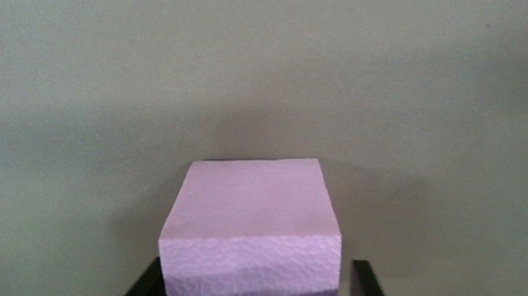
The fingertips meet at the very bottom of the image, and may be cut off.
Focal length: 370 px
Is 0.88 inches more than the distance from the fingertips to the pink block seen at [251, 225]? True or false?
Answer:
false
